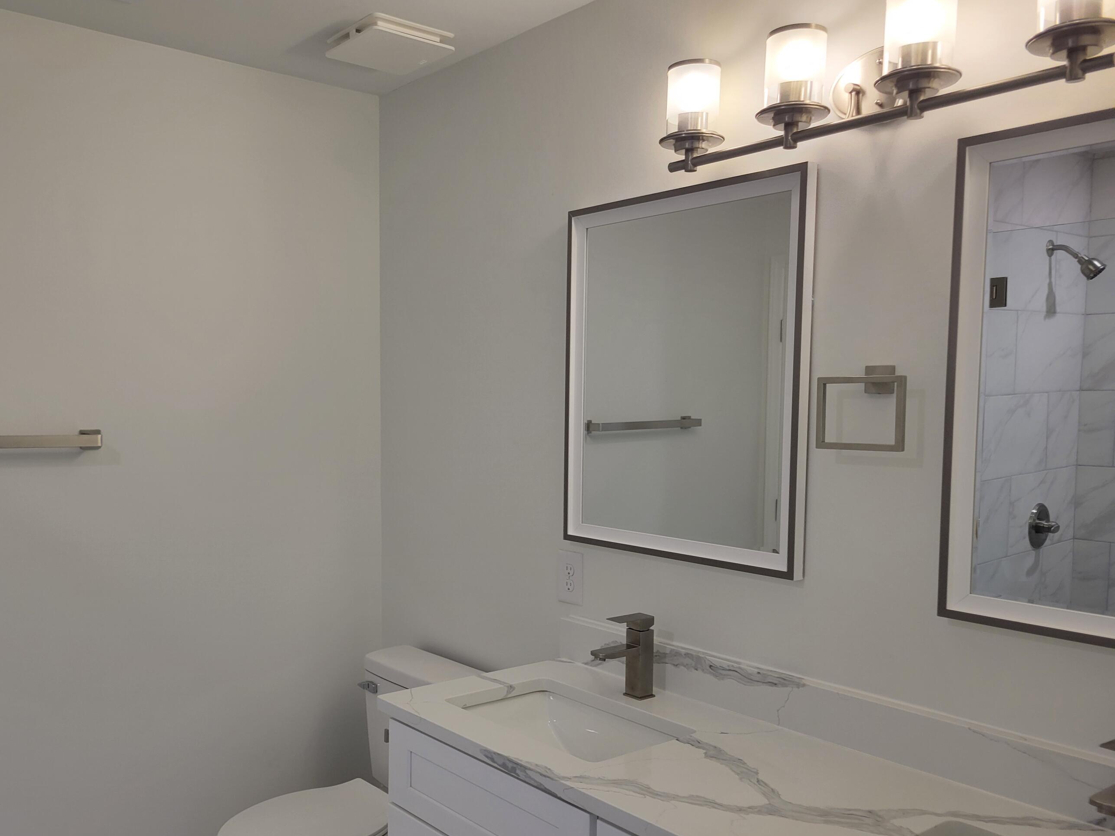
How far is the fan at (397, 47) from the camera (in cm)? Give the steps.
Opposite edges: (340, 32), (443, 57)
Real size ≈ 26.9 cm
Size in pixels = sqrt((443 - 340)^2 + (57 - 32)^2) = 106 px
Focal length ≈ 980 px
Depth = focal length * real size / size in pixels = 980 * 26.9 / 106 = 248.7 cm
